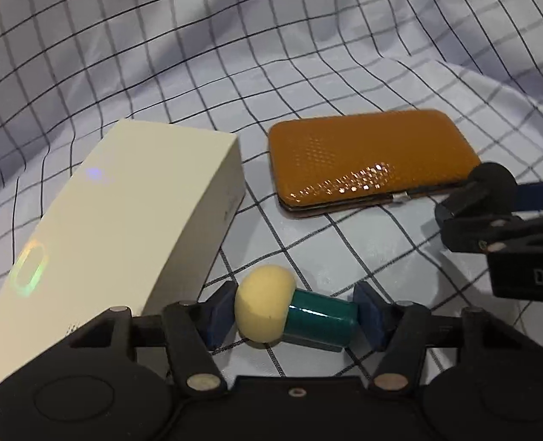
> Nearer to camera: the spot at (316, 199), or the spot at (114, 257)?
The spot at (114, 257).
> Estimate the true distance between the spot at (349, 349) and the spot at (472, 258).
9.0cm.
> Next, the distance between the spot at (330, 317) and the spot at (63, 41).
32.6cm.
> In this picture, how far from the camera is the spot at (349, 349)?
14.2cm.
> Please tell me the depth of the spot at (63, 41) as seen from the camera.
22.1cm.
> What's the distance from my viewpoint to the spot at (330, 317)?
12.5cm.
